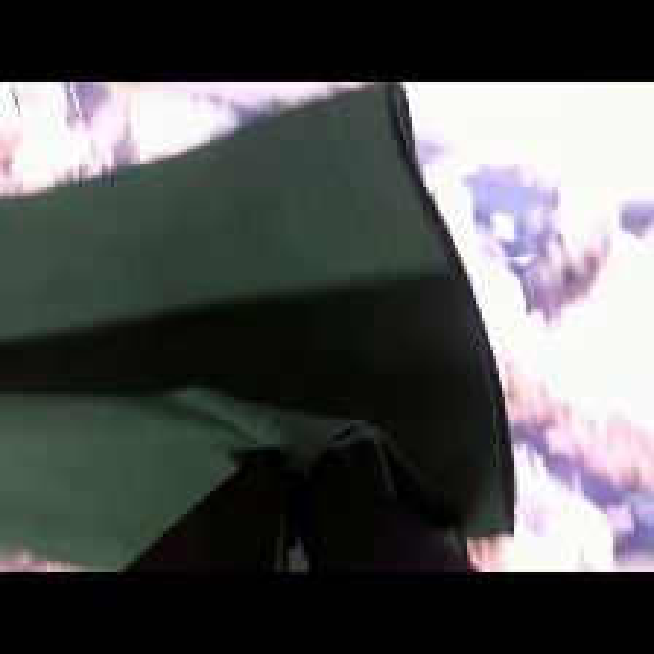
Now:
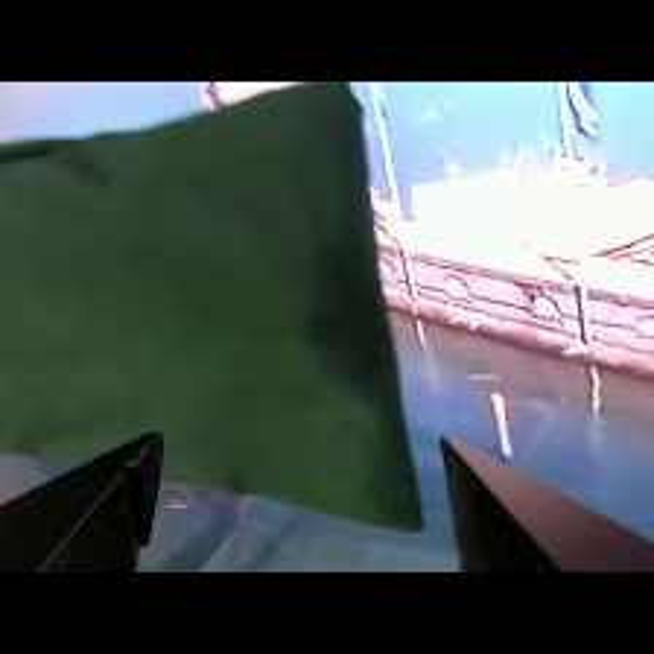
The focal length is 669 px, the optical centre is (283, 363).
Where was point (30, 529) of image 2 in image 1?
on the gripper
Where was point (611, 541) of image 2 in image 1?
on the gripper
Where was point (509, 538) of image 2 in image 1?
on the gripper
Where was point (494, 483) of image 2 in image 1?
on the gripper
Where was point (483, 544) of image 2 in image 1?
on the gripper
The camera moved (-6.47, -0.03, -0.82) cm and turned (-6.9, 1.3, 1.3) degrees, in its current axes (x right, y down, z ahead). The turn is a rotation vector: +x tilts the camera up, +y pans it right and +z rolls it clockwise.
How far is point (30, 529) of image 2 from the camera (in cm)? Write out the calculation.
Same point in image 1: it moves with the camera, so can't triangulate
Estimated depth ≈ 11.0 cm
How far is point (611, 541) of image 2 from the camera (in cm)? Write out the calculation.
Same point in image 1: it moves with the camera, so can't triangulate
Estimated depth ≈ 10.9 cm
